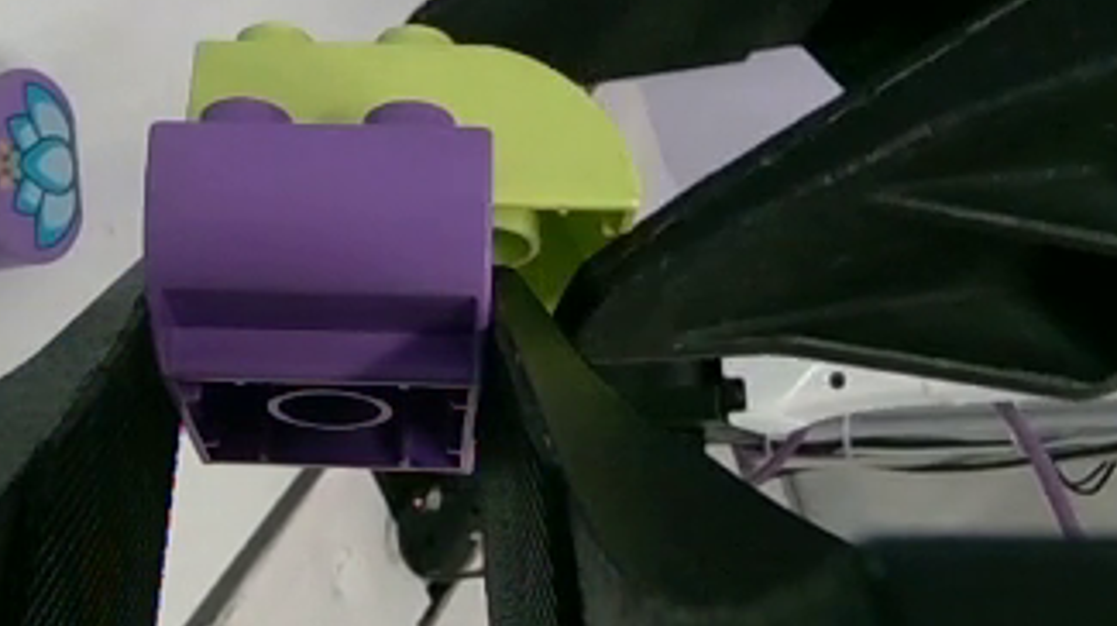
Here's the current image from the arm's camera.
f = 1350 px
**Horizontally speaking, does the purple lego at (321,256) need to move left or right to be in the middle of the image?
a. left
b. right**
b.

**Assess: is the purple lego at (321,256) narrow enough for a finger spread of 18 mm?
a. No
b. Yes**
a.

